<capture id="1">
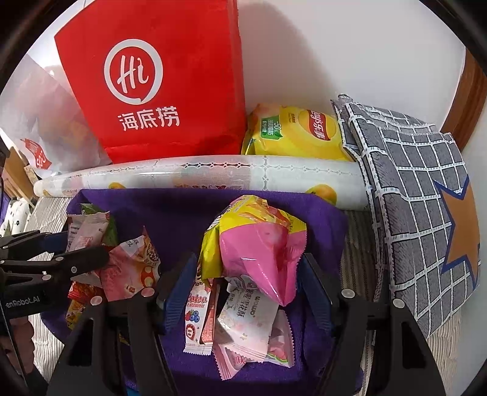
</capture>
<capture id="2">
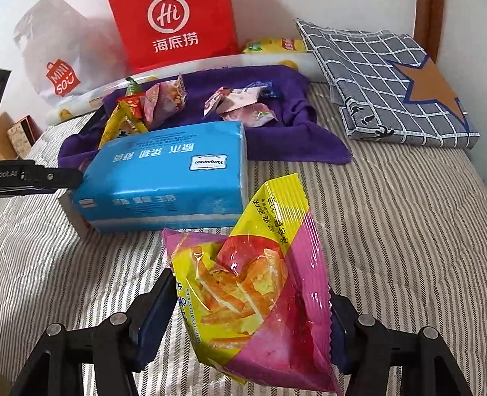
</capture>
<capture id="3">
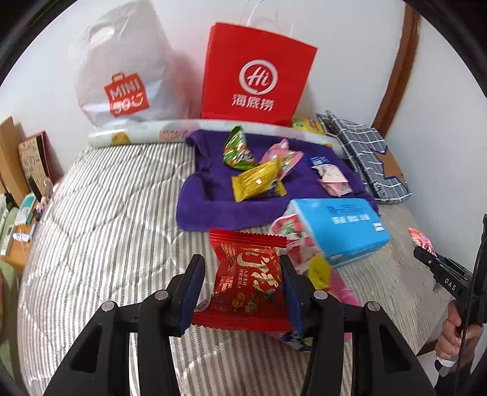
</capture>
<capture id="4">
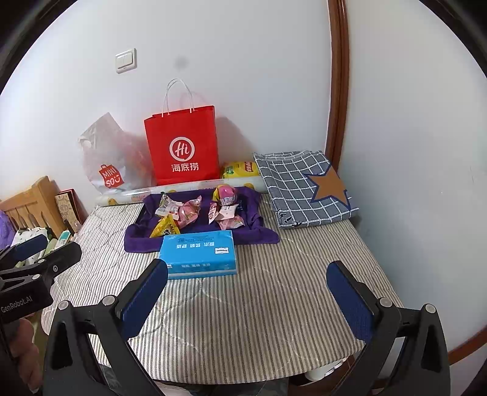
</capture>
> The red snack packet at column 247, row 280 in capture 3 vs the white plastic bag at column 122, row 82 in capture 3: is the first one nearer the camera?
yep
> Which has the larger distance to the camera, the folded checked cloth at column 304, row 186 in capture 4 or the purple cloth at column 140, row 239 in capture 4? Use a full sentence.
Of the pair the folded checked cloth at column 304, row 186 in capture 4 and the purple cloth at column 140, row 239 in capture 4, the one farther out is the folded checked cloth.
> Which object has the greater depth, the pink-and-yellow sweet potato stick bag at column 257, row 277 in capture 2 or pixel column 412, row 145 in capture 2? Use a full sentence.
Of the two, the pink-and-yellow sweet potato stick bag at column 257, row 277 in capture 2 and pixel column 412, row 145 in capture 2, the farther is pixel column 412, row 145 in capture 2.
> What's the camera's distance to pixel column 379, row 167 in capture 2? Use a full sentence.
The camera's distance to pixel column 379, row 167 in capture 2 comes out to 23.4 centimeters.
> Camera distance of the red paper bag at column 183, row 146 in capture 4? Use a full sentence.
From the lens, the red paper bag at column 183, row 146 in capture 4 is about 54.6 centimeters away.
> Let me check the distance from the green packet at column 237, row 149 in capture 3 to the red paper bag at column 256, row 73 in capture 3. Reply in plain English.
Straight-line distance, the green packet at column 237, row 149 in capture 3 to the red paper bag at column 256, row 73 in capture 3: 19.5 centimeters.
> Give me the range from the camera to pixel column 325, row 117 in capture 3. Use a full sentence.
Measured from the camera, pixel column 325, row 117 in capture 3 is 49.6 centimeters away.
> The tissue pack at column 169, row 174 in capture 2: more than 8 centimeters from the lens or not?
yep
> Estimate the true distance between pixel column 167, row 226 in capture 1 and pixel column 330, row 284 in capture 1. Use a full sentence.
The straight-line distance between pixel column 167, row 226 in capture 1 and pixel column 330, row 284 in capture 1 is 17.8 centimeters.
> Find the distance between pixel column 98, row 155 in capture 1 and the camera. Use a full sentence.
The z-distance from the camera to pixel column 98, row 155 in capture 1 is 24.7 centimeters.
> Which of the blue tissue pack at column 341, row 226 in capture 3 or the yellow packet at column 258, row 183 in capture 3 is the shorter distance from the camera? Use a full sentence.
Weighing the blue tissue pack at column 341, row 226 in capture 3 against the yellow packet at column 258, row 183 in capture 3 for camera distance, the nearer is the blue tissue pack.
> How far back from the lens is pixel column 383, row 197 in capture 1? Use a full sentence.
Measured from the camera, pixel column 383, row 197 in capture 1 is 13.3 centimeters away.
